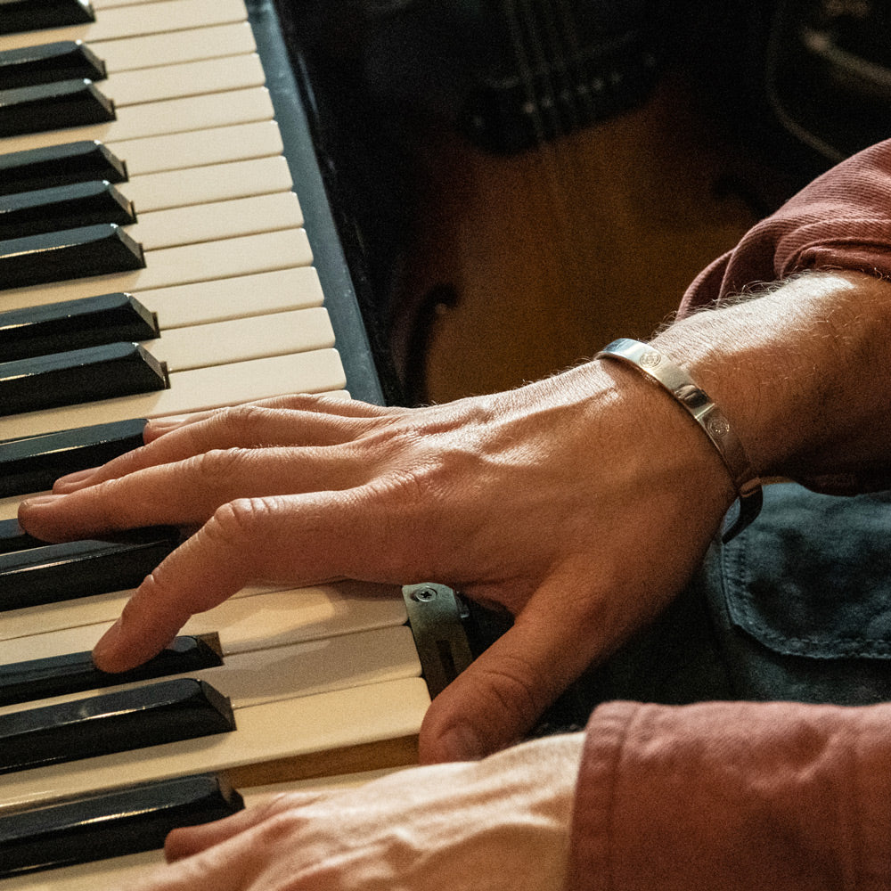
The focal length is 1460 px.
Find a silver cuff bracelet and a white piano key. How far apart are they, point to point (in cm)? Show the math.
Silver cuff bracelet: pixel (703, 420), depth ≈ 37.4 cm
White piano key: pixel (242, 339), depth ≈ 40.2 cm
Offset in the image plane ≈ 12.4 cm
Depth offset = 40.2 - 37.4 = 2.8 cm
Distance = √(offset in the image plane² + depth offset²) = √(12.4² + 2.8²) = 12.7 cm
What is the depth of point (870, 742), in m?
0.282
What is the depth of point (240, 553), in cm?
34.4
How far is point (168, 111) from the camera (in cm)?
45.4
